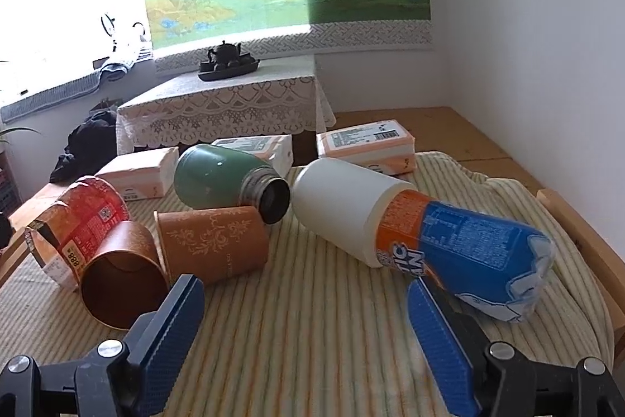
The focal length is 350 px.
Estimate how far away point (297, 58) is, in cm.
151.6
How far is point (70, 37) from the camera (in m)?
1.878
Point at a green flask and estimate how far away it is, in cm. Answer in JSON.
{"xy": [211, 175], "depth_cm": 32.4}
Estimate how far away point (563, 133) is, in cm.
79.2
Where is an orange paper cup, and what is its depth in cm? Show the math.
Location: (220, 243)
Opposite edges: (210, 210), (215, 282)
Size in the image = sqrt((215 - 210)**2 + (282 - 210)**2) = 72 px
Physical size ~ 5.7 cm
Depth = focal length * physical size / size in the image = 350 * 5.7 / 72 = 27.7 cm
